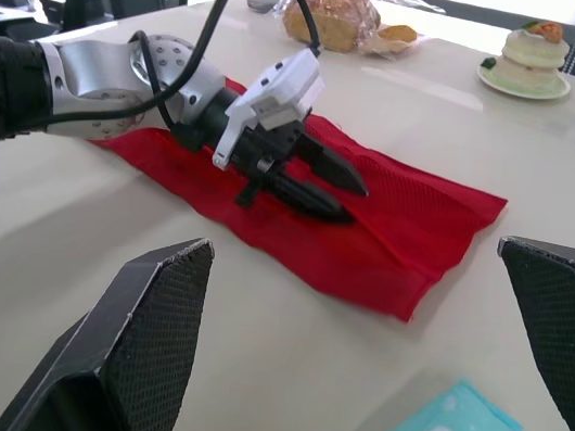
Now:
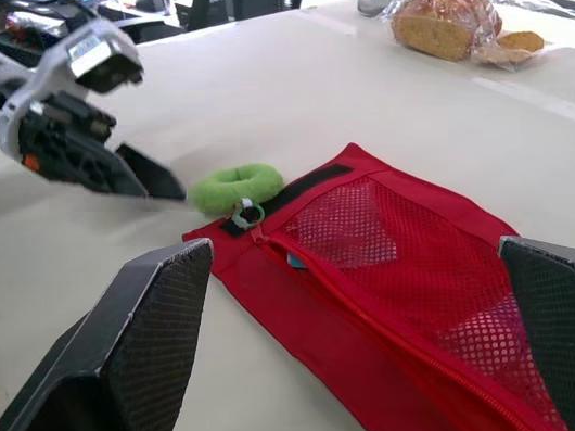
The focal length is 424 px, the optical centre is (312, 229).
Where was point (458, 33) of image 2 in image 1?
[344, 27]
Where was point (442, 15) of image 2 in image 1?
[328, 11]
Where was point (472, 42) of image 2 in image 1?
[357, 35]
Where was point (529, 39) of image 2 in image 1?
[405, 32]
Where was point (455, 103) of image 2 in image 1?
[349, 90]
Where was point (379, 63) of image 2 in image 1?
[276, 57]
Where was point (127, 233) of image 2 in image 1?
[56, 235]
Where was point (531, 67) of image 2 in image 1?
[408, 56]
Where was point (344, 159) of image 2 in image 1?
hidden
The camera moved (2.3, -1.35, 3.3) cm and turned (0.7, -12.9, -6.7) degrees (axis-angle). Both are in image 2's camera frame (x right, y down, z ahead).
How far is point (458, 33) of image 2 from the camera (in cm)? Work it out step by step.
Match in image 1: (344, 27)
Lens distortion: small
With the camera's turn undone = (344, 27) rotated by (-0.7, 12.9, 6.7) degrees = (467, 34)
Shift in x = 467 - 458 = 9 px, too small to triangulate
Depth by eye ≈ 53.5 cm
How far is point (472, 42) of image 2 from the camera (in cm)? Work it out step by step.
Match in image 1: (357, 35)
Lens distortion: small
With the camera's turn undone = (357, 35) rotated by (-0.7, 12.9, 6.7) degrees = (481, 43)
Shift in x = 481 - 472 = 9 px, too small to triangulate
Depth by eye ≈ 53.8 cm
